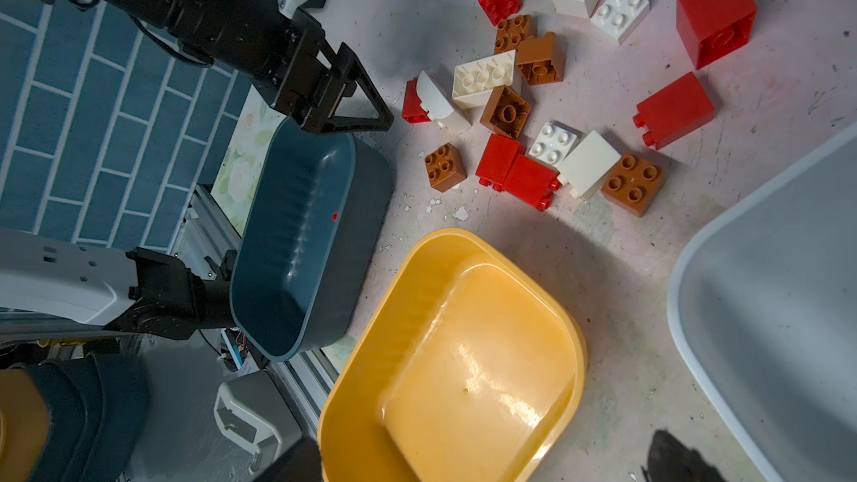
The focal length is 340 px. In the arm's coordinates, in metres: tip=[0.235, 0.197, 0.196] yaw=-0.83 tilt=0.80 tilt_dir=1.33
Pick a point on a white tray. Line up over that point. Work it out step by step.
White tray: pixel (818, 310)
Where the gripper would land: (575, 383)
Error right in the image ≈ 0.128 m
Error up in the image ≈ 0.040 m
Image right, in the arm's axes = (cos(yaw), sin(yaw)) = (cos(-0.83), sin(-0.83)) = (0.675, -0.738)
Image up, in the arm's axes = (-sin(yaw), cos(yaw)) = (0.738, 0.675)
Move = error right × image right + error up × image up = 0.128 × (0.675, -0.738) + 0.040 × (0.738, 0.675) = (0.116, -0.067) m
Goal = tip + move = (0.235, 0.197) + (0.116, -0.067) = (0.351, 0.130) m
Length of the move = √(0.116² + (-0.067)²) = 0.134 m
Lined up to begin with (within 0.02 m)? 0.134 ≥ 0.02, so no
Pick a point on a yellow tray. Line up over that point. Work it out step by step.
Yellow tray: pixel (458, 361)
Where the gripper would land: (575, 383)
Error right in the image ≈ -0.122 m
Error up in the image ≈ 0.000 m
Image right, in the arm's axes = (cos(yaw), sin(yaw)) = (cos(-0.83), sin(-0.83)) = (0.675, -0.738)
Image up, in the arm's axes = (-sin(yaw), cos(yaw)) = (0.738, 0.675)
Move = error right × image right + error up × image up = -0.122 × (0.675, -0.738) + 0.000 × (0.738, 0.675) = (-0.082, 0.090) m
Goal = tip + move = (0.235, 0.197) + (-0.082, 0.090) = (0.153, 0.287) m
Length of the move = √((-0.082)² + 0.090²) = 0.122 m
Lined up to begin with (within 0.02 m)? 0.122 ≥ 0.02, so no
